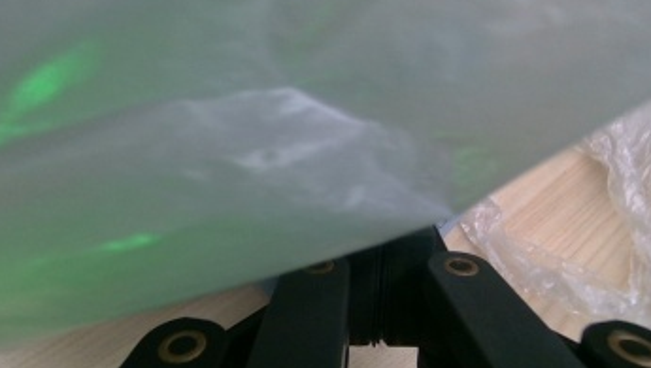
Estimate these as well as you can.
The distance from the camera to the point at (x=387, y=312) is 79 mm.
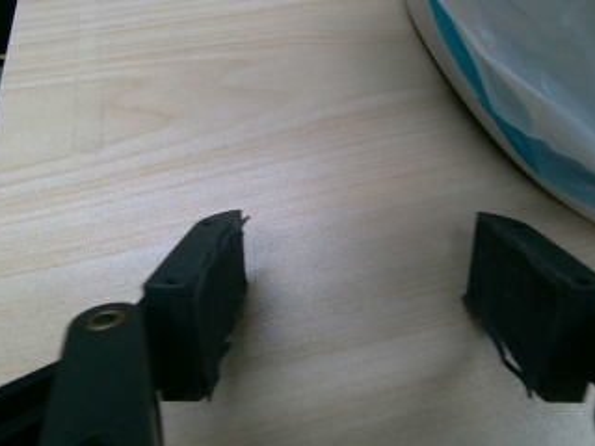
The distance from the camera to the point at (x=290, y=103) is 147 mm.
